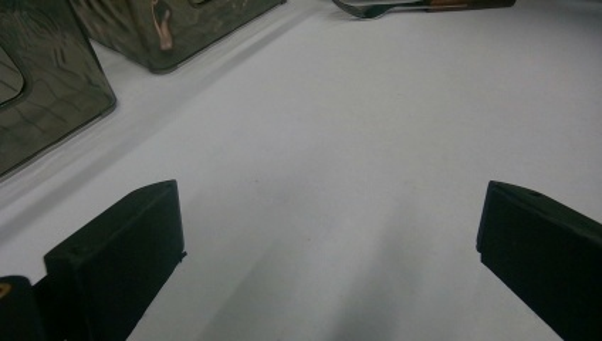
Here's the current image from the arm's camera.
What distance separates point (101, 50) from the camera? 0.213 meters.
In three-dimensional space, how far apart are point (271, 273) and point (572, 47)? 0.329 meters.
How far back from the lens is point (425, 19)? 0.284 meters.
